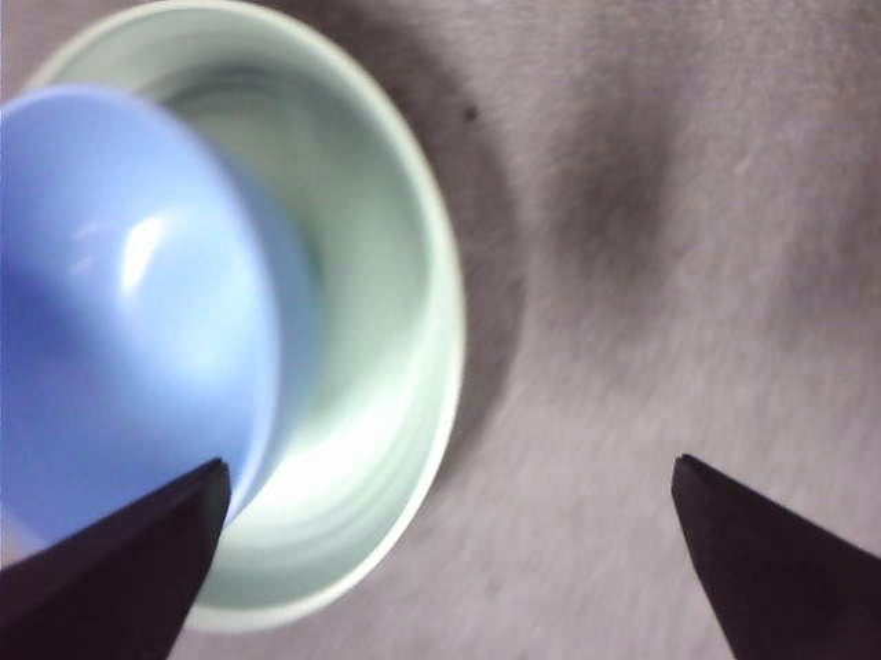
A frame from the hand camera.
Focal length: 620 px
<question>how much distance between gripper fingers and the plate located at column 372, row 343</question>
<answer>That's about 9.3 centimetres.</answer>
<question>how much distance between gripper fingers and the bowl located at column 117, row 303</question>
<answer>That's about 17.6 centimetres.</answer>
